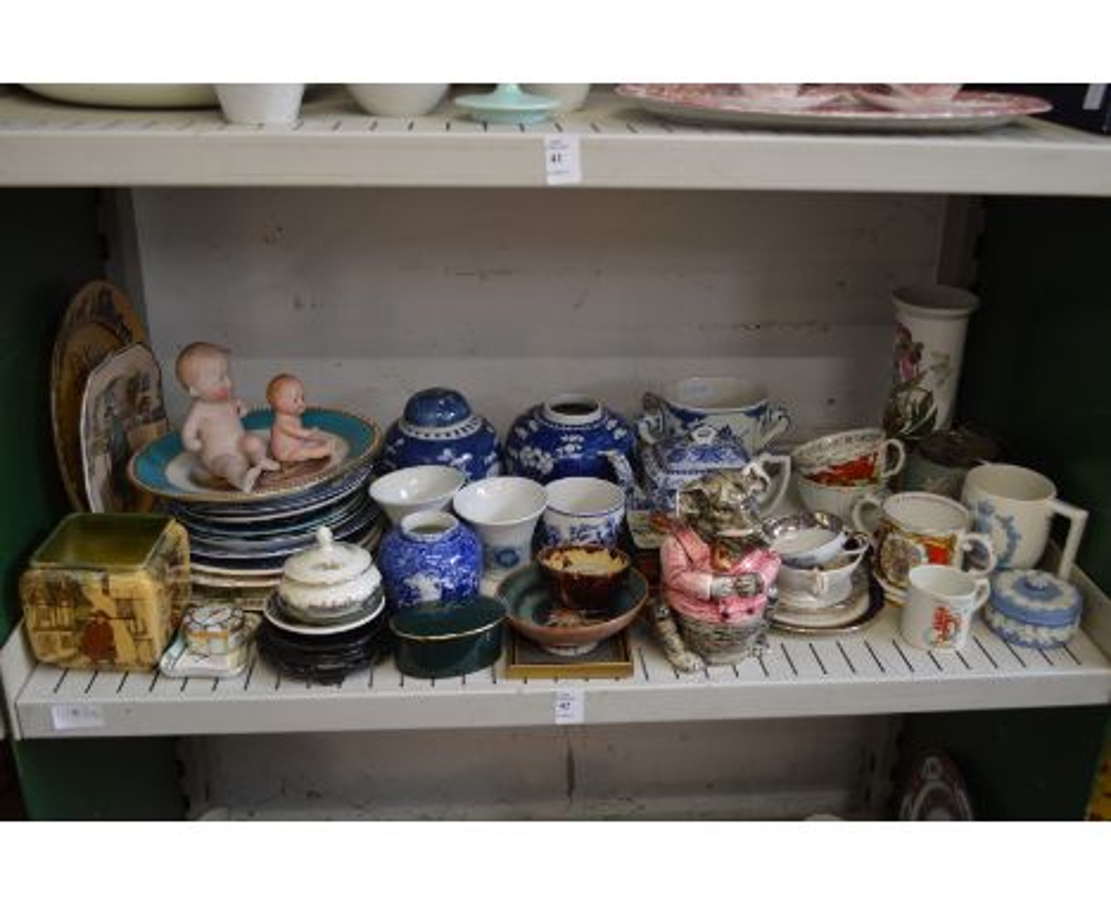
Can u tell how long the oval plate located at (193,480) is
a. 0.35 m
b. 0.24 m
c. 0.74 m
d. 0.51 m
b

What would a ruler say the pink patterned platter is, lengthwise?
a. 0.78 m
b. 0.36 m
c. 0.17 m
b

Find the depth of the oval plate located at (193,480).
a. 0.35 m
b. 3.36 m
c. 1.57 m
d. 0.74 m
c

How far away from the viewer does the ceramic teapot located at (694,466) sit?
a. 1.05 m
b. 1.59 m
b

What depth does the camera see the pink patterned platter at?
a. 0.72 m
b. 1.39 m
b

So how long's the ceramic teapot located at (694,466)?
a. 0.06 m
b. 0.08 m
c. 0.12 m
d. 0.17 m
d

